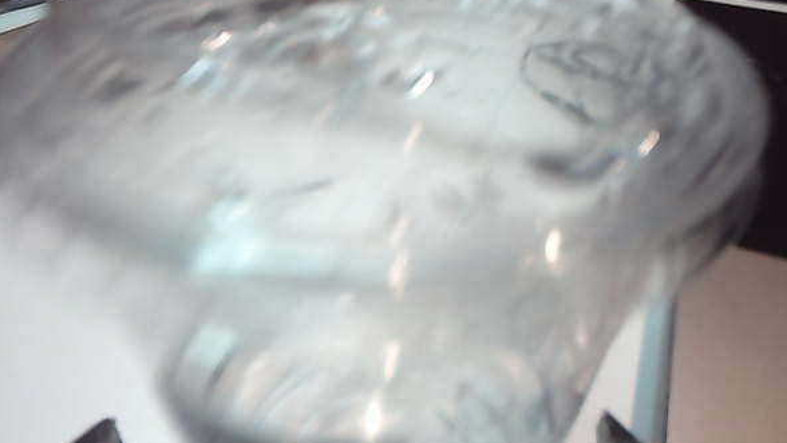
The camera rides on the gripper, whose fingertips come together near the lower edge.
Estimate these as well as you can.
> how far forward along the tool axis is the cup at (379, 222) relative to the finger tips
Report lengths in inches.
roughly 5.9 inches
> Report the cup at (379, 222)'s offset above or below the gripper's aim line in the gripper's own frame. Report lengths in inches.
2.1 inches down
